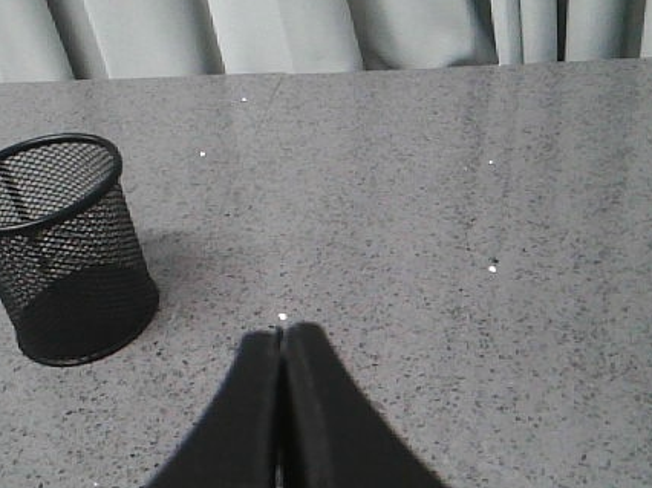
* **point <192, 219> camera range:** 49.5 cm
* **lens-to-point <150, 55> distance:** 68.0 cm
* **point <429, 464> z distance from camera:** 33.2 cm
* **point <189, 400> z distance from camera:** 37.4 cm
